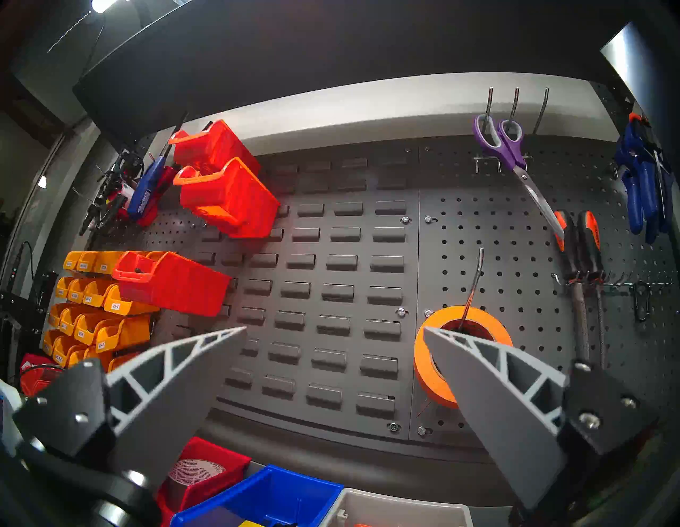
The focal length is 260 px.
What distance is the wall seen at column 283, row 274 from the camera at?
By my estimate, the wall seen at column 283, row 274 is 44.6 centimetres from the camera.
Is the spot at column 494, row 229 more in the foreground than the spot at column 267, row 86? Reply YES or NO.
YES
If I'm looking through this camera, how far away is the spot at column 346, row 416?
The spot at column 346, row 416 appears at a camera distance of 33.7 centimetres.
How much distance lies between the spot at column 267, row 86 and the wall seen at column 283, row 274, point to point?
The actual distance between the spot at column 267, row 86 and the wall seen at column 283, row 274 is close to 48.6 centimetres.
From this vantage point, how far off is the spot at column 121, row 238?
The spot at column 121, row 238 is at a depth of 64.0 centimetres.
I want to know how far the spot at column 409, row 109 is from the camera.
The range from the camera to the spot at column 409, row 109 is 65.0 centimetres.
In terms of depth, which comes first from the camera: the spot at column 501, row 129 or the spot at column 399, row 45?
Weighing the spot at column 501, row 129 against the spot at column 399, row 45 for camera distance, the nearer is the spot at column 501, row 129.
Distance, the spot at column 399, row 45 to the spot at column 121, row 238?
Measured in 3D, the distance from the spot at column 399, row 45 to the spot at column 121, row 238 is 83.1 centimetres.
